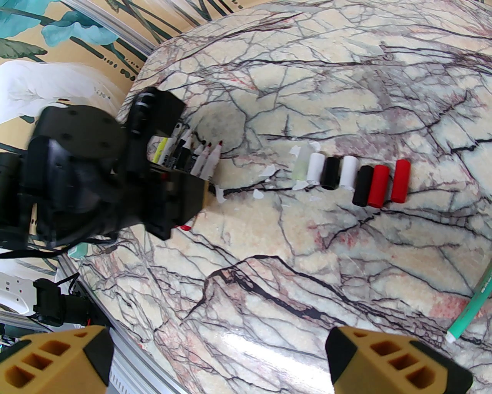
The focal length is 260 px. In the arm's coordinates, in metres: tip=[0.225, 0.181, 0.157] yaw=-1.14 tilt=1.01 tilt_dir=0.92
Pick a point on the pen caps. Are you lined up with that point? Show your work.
Pen caps: at (348, 175)
Where the gripper would land, going straight down: (327, 302)
Offset right in the image ≈ 0.037 m
Offset up in the image ≈ 0.114 m
Image right, in the arm's axes = (cos(yaw), sin(yaw)) = (cos(-1.14), sin(-1.14)) = (0.418, -0.909)
Image up, in the arm's axes = (-sin(yaw), cos(yaw)) = (0.909, 0.418)
Move = offset right × image right + offset up × image up = 0.037 × (0.418, -0.909) + 0.114 × (0.909, 0.418) = (0.119, 0.014) m
Goal = tip + move = (0.225, 0.181) + (0.119, 0.014) = (0.344, 0.195) m
Length of the move = √(0.119² + 0.014²) = 0.120 m
Lined up (within 0.02 m)? 0.120 ≥ 0.02, so no
